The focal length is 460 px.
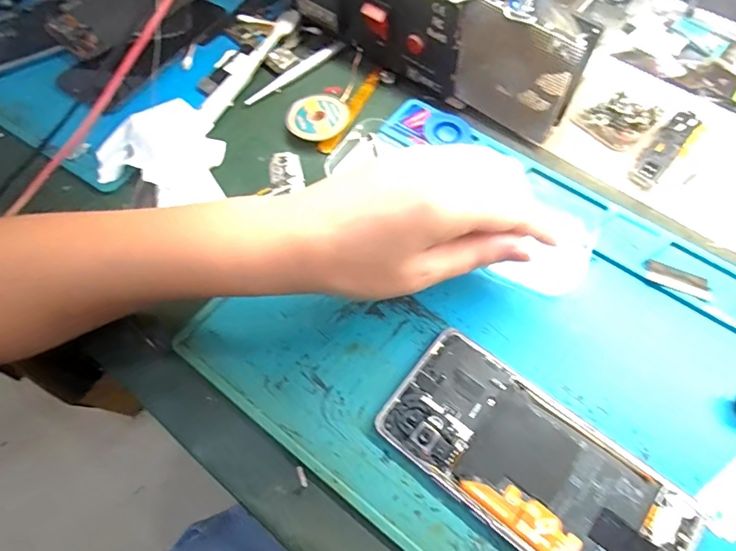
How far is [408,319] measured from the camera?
27.8 centimetres

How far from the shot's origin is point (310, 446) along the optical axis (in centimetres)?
25.1

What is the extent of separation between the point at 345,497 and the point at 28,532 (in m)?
1.087

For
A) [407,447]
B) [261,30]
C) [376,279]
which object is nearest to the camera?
[376,279]

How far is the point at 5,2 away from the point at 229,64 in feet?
0.752

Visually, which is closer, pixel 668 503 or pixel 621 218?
pixel 668 503

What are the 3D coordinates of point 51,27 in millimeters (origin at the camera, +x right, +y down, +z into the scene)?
(-265, -209, 404)

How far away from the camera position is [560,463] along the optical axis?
9.06 inches

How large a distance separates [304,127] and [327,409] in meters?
0.204

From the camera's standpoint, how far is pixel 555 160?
0.332 m

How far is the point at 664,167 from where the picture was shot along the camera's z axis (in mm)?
307

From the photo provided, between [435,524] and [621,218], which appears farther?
[621,218]

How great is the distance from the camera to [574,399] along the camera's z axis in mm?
248

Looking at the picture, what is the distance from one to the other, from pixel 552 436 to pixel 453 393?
0.184 ft

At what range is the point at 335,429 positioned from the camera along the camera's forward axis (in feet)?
0.835

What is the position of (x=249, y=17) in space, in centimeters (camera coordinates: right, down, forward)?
(-10.0, -22.0, 39.6)

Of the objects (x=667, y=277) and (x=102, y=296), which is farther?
(x=667, y=277)

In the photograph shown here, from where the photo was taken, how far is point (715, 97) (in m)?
0.334

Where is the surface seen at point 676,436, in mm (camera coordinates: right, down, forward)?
(168, 88, 236)

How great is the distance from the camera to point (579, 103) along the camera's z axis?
34.2cm

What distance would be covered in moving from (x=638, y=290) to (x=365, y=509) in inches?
8.06

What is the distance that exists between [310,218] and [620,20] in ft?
1.165

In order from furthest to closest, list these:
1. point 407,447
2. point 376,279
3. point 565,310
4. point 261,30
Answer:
point 261,30, point 565,310, point 407,447, point 376,279
